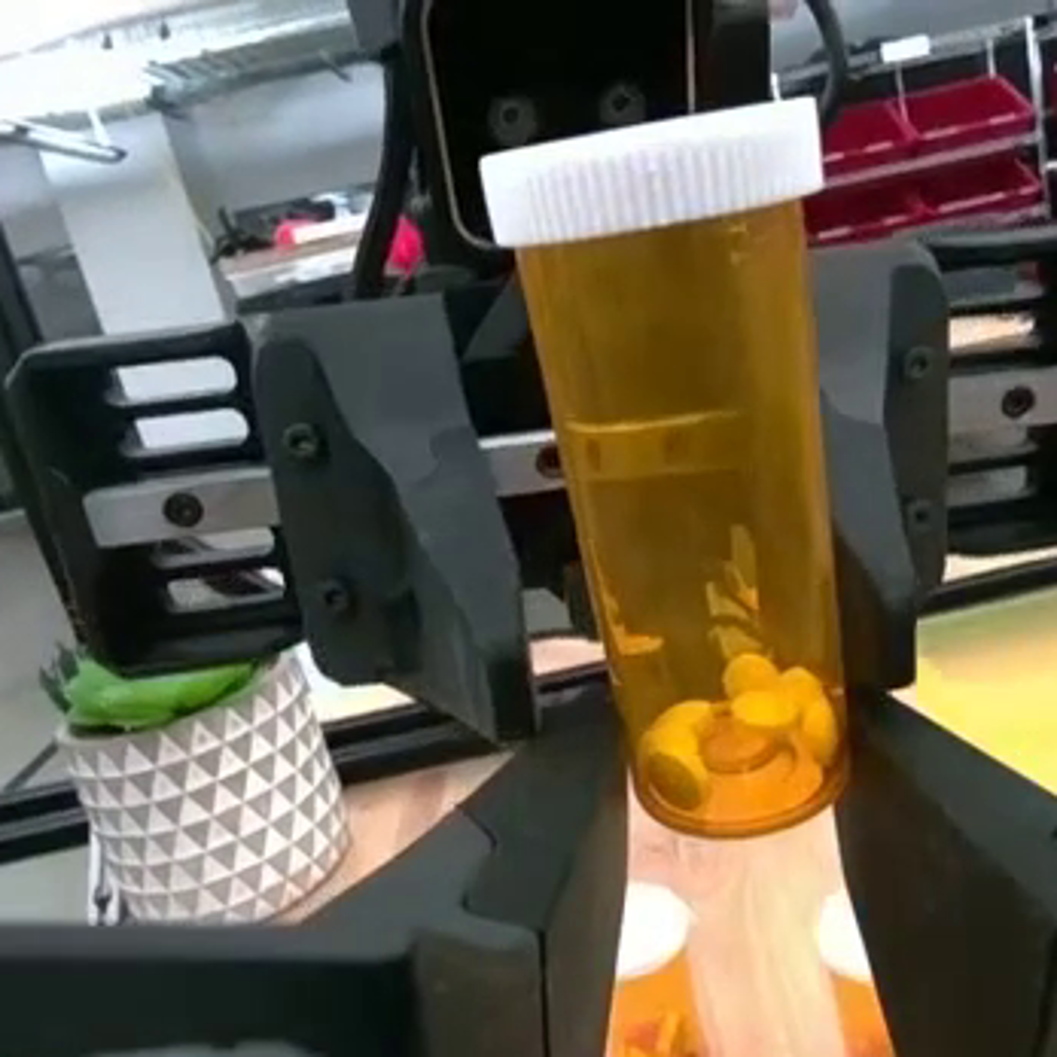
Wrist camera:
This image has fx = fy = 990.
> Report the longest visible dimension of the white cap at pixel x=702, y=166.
2.6 centimetres
